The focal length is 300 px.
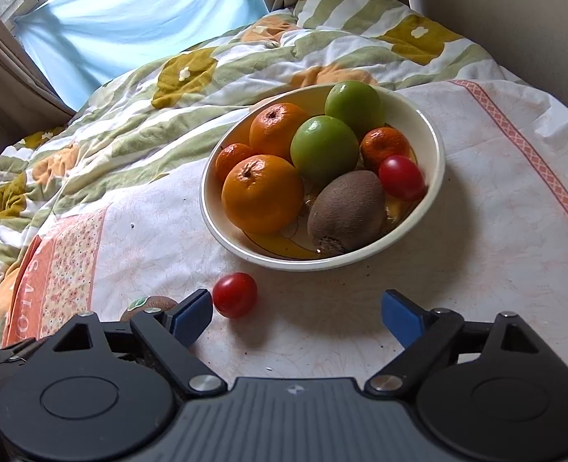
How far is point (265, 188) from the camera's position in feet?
0.69

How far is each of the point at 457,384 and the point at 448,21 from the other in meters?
1.27

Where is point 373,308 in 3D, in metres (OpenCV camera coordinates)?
(0.059, 0.051, 0.194)

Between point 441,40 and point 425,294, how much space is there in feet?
2.29

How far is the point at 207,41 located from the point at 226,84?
545mm

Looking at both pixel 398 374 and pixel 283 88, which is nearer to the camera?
pixel 398 374

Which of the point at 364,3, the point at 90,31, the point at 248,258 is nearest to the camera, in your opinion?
the point at 248,258

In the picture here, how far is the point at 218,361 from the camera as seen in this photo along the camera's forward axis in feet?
0.68

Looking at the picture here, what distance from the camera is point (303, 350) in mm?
193

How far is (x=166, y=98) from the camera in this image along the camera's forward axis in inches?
32.33

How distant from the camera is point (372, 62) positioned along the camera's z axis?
2.001 feet

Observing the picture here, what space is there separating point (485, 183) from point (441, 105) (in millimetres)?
109

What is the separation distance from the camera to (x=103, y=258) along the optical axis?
1.000ft

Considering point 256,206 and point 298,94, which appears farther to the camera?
point 298,94

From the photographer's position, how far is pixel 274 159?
0.22 meters

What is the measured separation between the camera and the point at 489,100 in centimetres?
24.8

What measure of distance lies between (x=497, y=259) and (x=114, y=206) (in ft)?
1.34

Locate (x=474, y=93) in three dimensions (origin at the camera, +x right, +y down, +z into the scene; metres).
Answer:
(0.201, -0.145, 0.256)

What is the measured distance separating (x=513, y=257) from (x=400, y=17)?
2.783 feet

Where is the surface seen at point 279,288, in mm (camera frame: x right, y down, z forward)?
(-3, 42, 223)

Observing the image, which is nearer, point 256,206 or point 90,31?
point 256,206

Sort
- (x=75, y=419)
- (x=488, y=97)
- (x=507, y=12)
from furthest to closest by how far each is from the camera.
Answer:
(x=507, y=12), (x=488, y=97), (x=75, y=419)

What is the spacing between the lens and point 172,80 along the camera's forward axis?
849 millimetres
